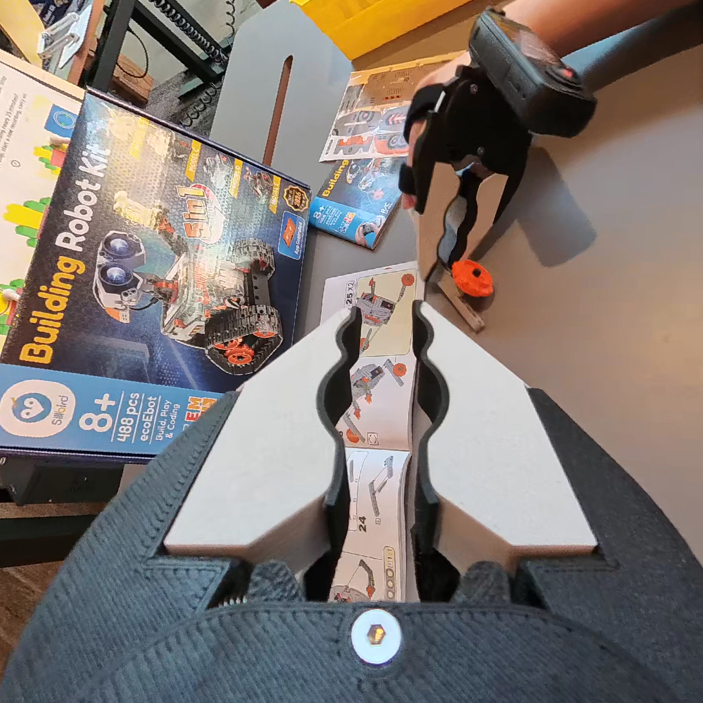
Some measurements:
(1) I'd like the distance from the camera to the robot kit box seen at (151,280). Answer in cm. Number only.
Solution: 39.1
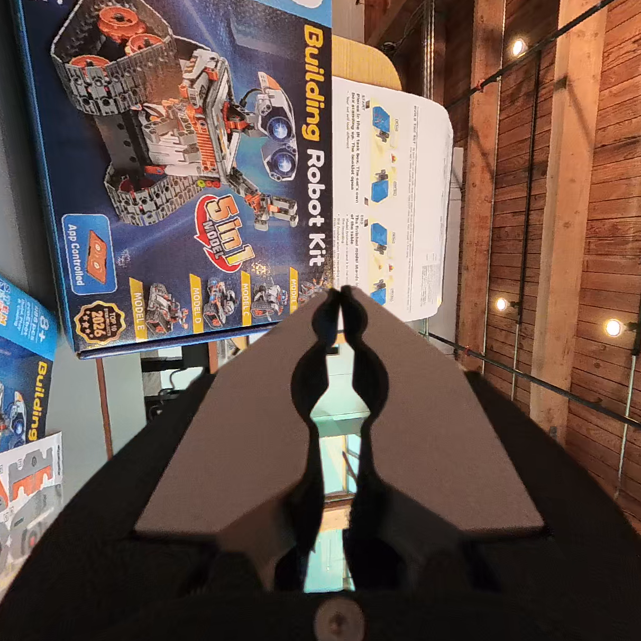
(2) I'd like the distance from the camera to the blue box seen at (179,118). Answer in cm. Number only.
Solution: 31.4
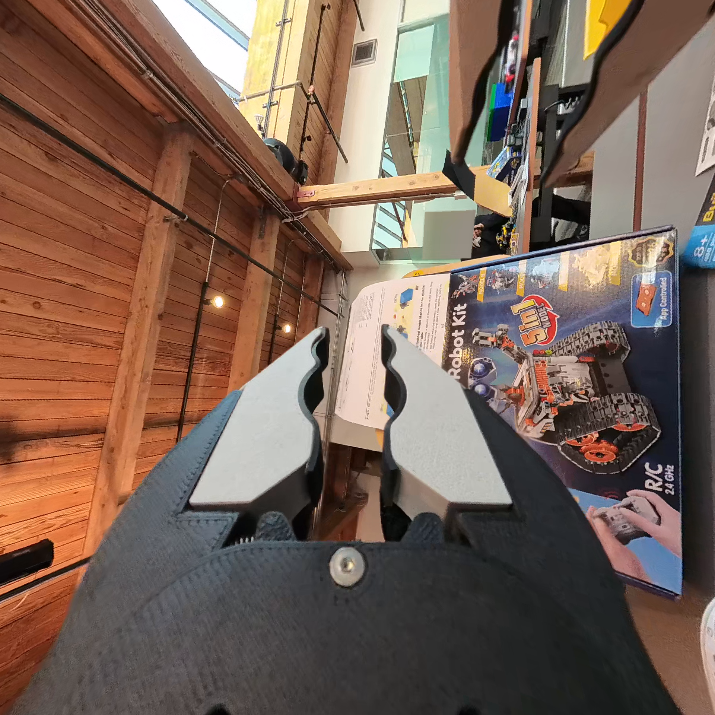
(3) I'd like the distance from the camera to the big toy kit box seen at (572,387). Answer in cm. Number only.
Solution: 30.4
